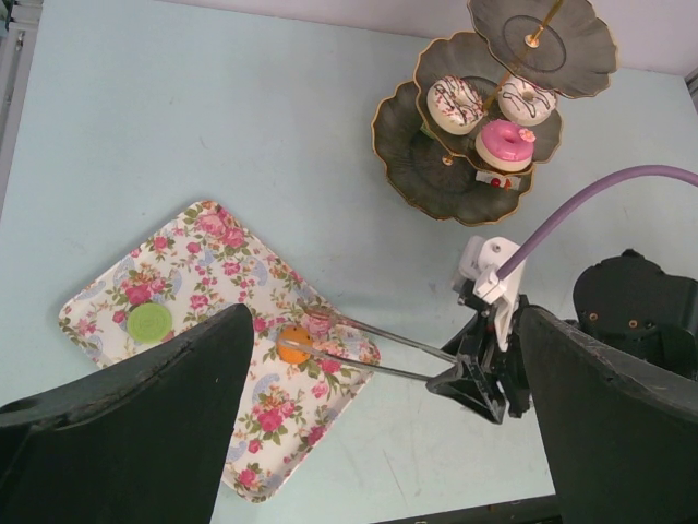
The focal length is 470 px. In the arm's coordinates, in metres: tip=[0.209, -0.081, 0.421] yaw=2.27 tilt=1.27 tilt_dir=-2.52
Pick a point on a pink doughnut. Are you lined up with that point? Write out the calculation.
Pink doughnut: pixel (503, 141)
Where the gripper would land, going straight down: (293, 411)
Error right in the picture ≈ 0.206 m
Error up in the picture ≈ 0.290 m
Picture right, in the arm's axes = (cos(yaw), sin(yaw)) = (cos(2.27), sin(2.27)) = (-0.644, 0.765)
Picture up, in the arm's axes = (-sin(yaw), cos(yaw)) = (-0.765, -0.644)
Move = error right · picture right + error up · picture up = 0.206 · (-0.644, 0.765) + 0.290 · (-0.765, -0.644) = (-0.355, -0.029) m
Goal = tip + move = (0.209, -0.081) + (-0.355, -0.029) = (-0.146, -0.110) m
Length of the move = √((-0.355)² + (-0.029)²) = 0.356 m
Lined up (within 0.02 m)? 0.356 ≥ 0.02, so no
